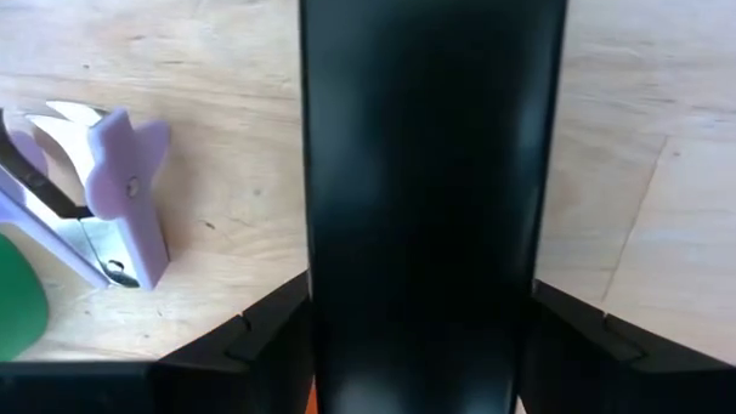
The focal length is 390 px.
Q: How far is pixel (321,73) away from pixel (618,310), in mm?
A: 98
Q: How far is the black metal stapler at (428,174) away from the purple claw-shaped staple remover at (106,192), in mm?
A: 71
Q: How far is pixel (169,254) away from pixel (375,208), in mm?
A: 70
